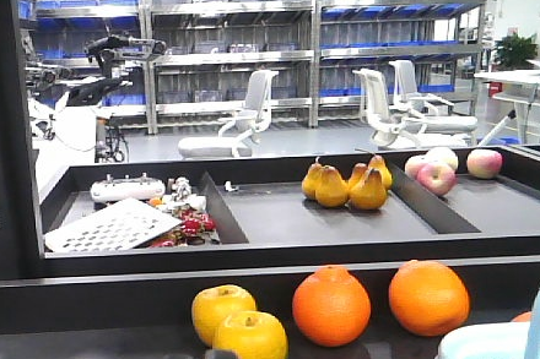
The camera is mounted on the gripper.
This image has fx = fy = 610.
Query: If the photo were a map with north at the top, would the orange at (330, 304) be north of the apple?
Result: no
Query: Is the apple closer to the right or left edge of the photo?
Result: right
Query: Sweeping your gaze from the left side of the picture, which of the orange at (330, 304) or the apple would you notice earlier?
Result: the orange
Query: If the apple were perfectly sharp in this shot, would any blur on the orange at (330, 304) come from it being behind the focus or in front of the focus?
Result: in front of the focus
